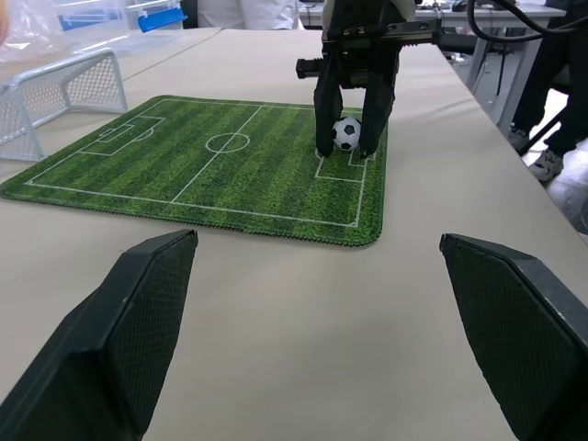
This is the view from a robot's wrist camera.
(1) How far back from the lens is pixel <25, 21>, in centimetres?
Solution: Depth: 52.6 cm.
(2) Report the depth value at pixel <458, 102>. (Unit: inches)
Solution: About 13.9 in from the camera.
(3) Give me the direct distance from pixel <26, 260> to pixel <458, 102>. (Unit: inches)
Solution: About 14.5 in.
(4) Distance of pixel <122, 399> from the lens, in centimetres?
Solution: Close to 6.2 cm.
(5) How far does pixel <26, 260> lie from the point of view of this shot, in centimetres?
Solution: Close to 17.3 cm.
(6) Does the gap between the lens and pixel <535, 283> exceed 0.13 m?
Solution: No.
